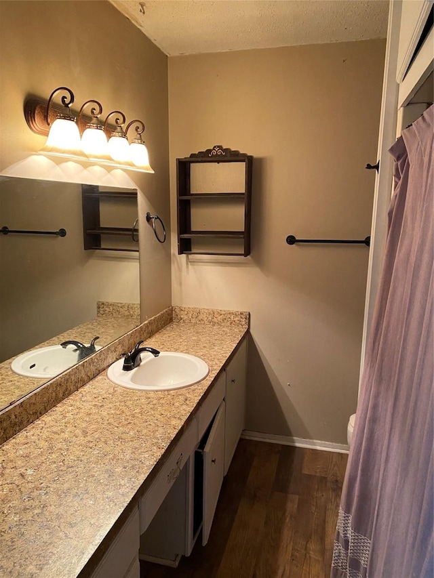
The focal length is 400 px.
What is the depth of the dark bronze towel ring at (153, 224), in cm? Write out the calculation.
Endpoints: (147, 212), (165, 242)
Actual span ≈ 19.8 cm
Apparent span = sqrt((165 - 147)^2 + (242 - 212)^2) = 35 px
Depth = focal length * actual span / apparent span = 400 * 19.8 / 35 = 226.3 cm
